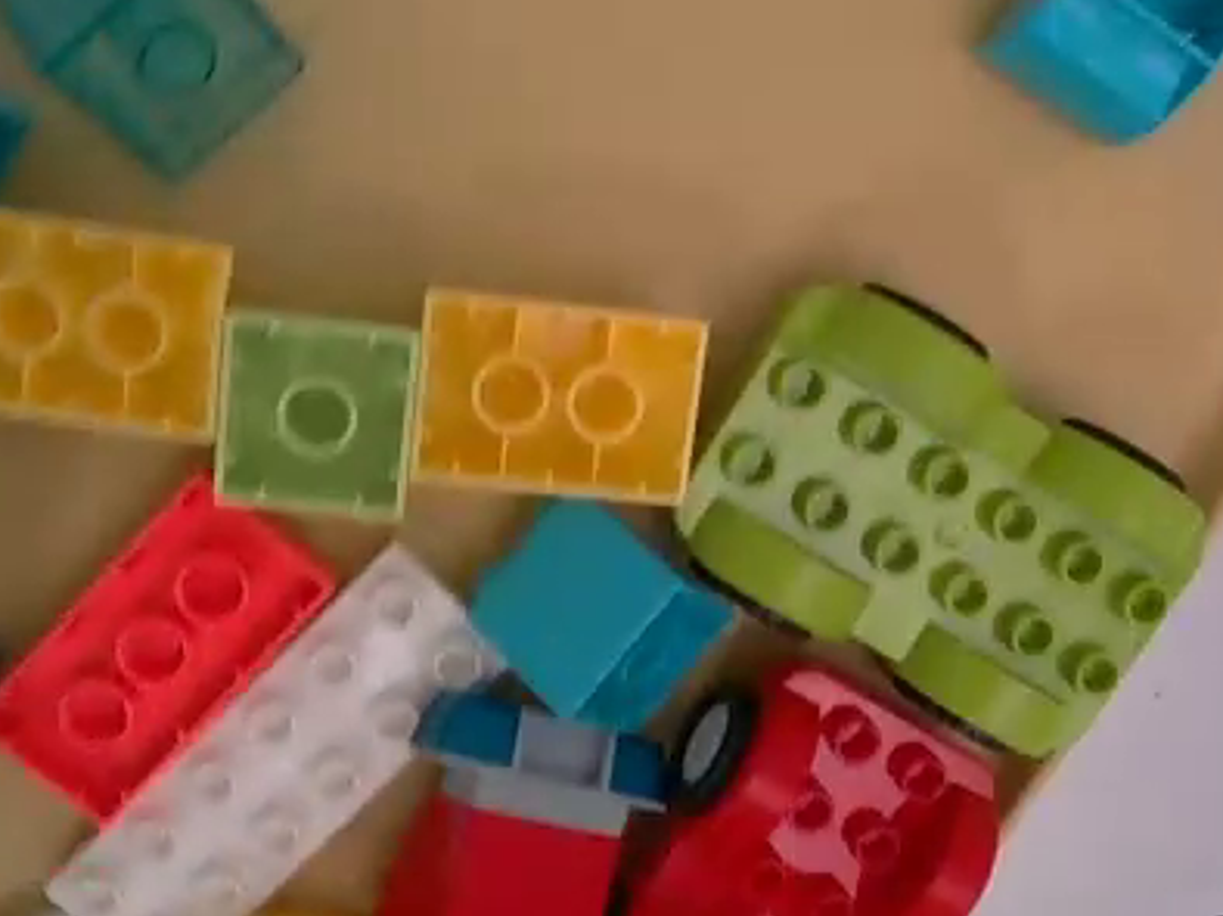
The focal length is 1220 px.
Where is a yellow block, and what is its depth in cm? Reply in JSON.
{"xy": [51, 318], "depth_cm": 19.5}
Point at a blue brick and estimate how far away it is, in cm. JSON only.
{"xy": [588, 613], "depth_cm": 21.7}
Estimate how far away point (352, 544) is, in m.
0.229
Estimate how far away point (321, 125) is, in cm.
21.4
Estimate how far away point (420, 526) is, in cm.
23.2
